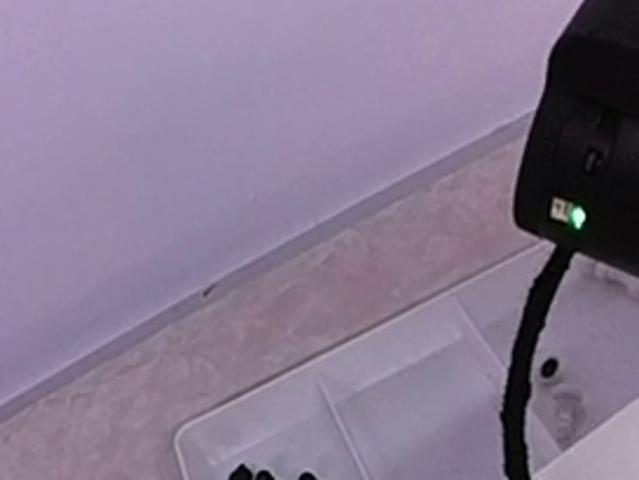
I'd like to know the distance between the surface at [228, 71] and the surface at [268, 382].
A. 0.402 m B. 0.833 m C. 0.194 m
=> C. 0.194 m
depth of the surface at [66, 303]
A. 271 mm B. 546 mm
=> B. 546 mm
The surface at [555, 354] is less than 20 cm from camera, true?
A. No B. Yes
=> A. No
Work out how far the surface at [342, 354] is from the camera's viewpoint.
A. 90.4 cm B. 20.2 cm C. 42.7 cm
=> C. 42.7 cm
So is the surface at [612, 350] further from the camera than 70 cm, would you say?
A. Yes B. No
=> B. No
